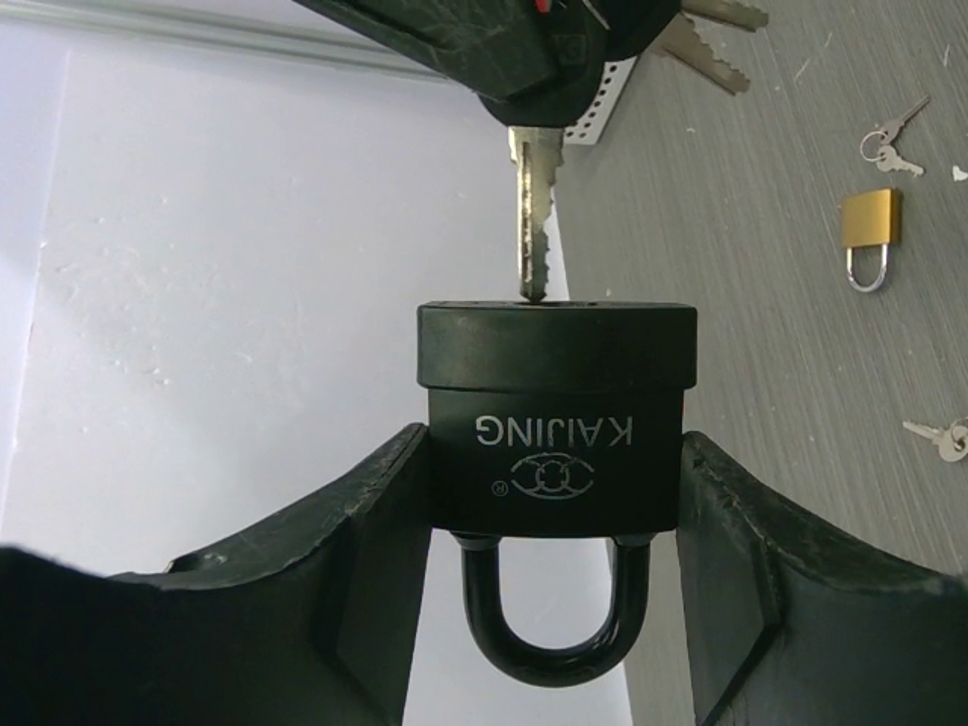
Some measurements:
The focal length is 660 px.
Question: How long is the brass padlock @ 871,210? In cm, please. A rough figure will do.
Answer: Around 6 centimetres

Question: Jaw opening for the brass padlock @ 871,210? In cm, please. A rough figure will do.
Answer: Around 3 centimetres

Question: Who is nearer to the camera, the key @ 533,142 or the brass padlock @ 871,210?
Answer: The key

